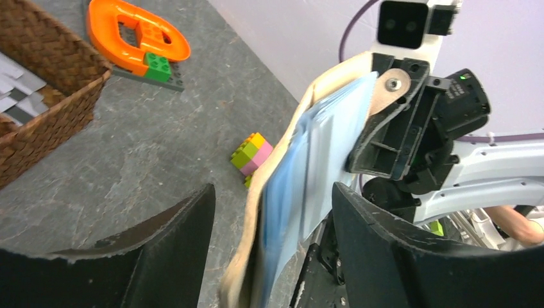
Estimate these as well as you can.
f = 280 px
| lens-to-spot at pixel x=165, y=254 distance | 8.4cm |
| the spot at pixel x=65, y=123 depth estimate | 24.1cm |
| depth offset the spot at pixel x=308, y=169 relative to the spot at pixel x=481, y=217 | -107.3cm |
